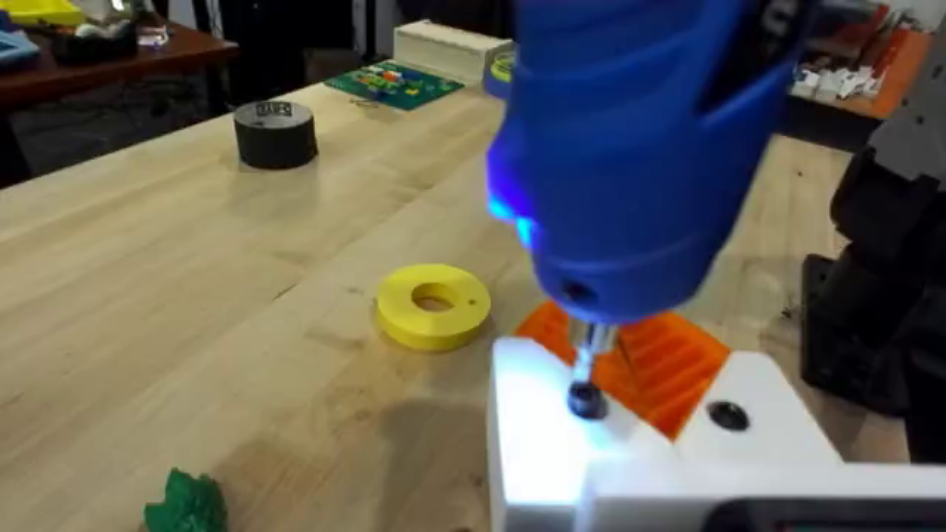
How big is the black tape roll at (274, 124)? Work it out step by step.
Physical span ≈ 8.1 cm
Edge pixels: (238, 140), (314, 129)
Apparent span = √((314 - 238)² + (140 - 129)²) = 77 px
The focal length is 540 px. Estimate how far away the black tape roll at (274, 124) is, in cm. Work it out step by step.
Depth = focal length × physical span / apparent span = 540 × 8.1 / 77 = 56.8 cm
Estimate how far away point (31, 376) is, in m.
0.343
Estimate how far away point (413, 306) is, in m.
0.411
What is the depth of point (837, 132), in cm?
167.5
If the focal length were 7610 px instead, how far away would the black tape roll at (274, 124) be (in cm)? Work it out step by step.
Depth = focal length × physical span / apparent span = 7610 × 8.1 / 77 = 800.5 cm
